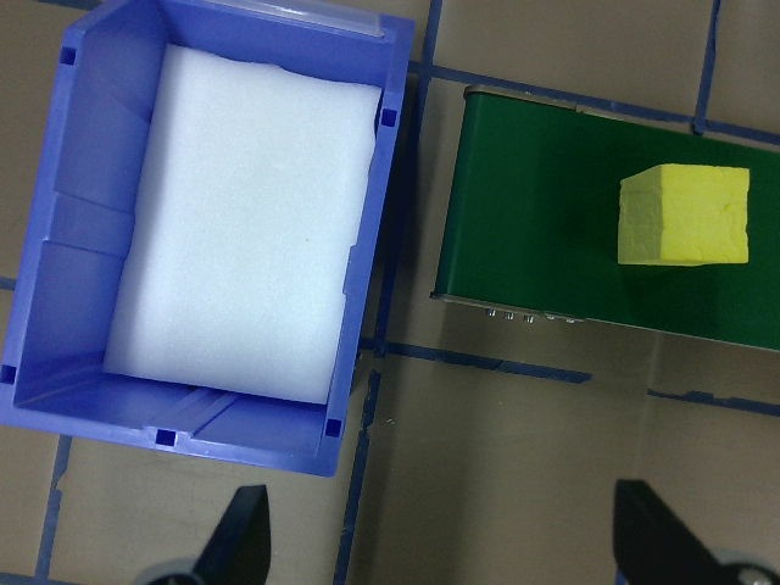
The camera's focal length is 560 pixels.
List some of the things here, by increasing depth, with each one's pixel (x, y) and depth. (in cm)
- yellow cube: [672, 215]; 34.4 cm
- blue plastic bin: [79, 227]; 36.3 cm
- green box: [533, 213]; 41.0 cm
- white foam sheet: [252, 189]; 44.0 cm

